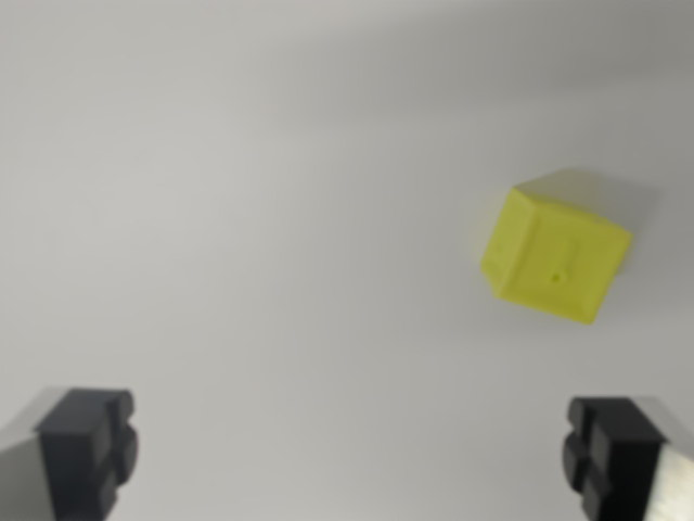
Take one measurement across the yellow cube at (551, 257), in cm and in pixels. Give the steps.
True size ≈ 6.8 cm
Opposite edges: (492, 235), (611, 279)
Size in pixels = √((611 - 492)² + (279 - 235)²) = 127 px
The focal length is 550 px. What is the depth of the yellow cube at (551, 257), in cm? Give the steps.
Distance from the camera = focal length × true size / size in pixels = 550 × 6.8 / 127 = 29.4 cm
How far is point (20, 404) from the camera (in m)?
0.382
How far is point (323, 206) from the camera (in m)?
0.333
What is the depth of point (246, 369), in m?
0.369
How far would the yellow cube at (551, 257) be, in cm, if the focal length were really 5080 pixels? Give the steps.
Distance from the camera = focal length × true size / size in pixels = 5080 × 6.8 / 127 = 272.0 cm
